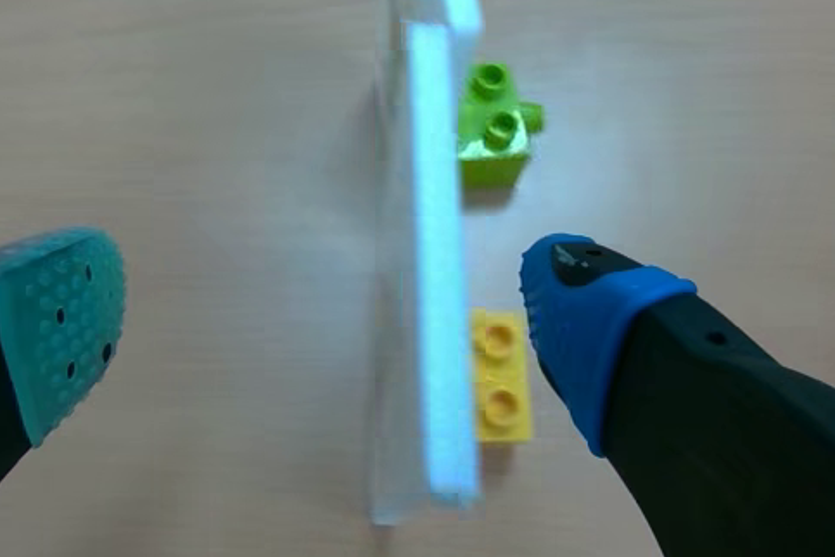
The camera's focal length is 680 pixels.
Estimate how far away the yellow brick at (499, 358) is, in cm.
18.4
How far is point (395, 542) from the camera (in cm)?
17.9
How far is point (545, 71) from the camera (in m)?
0.237
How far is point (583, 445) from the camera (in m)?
0.192
